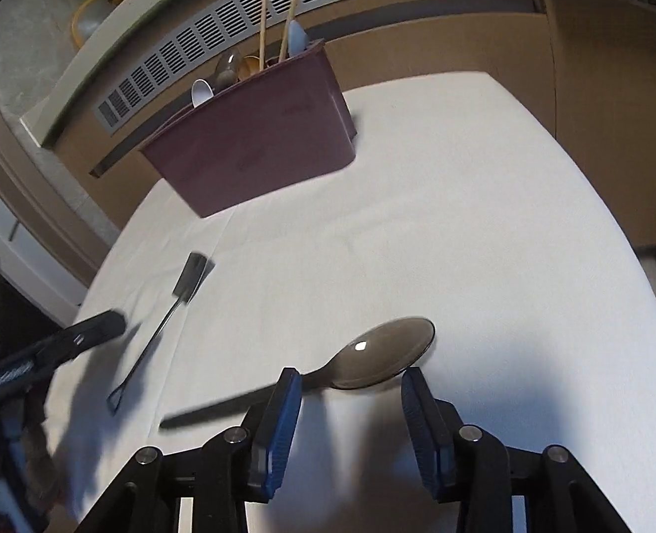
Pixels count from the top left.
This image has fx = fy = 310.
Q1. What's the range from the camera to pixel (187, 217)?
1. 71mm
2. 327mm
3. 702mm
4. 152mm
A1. 2

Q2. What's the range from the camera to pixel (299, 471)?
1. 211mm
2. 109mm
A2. 2

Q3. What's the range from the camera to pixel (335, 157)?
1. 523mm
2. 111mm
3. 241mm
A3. 3

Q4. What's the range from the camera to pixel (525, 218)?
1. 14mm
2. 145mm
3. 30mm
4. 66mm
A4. 2

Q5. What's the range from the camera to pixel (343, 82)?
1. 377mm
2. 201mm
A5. 1

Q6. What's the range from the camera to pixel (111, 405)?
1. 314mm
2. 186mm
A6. 2

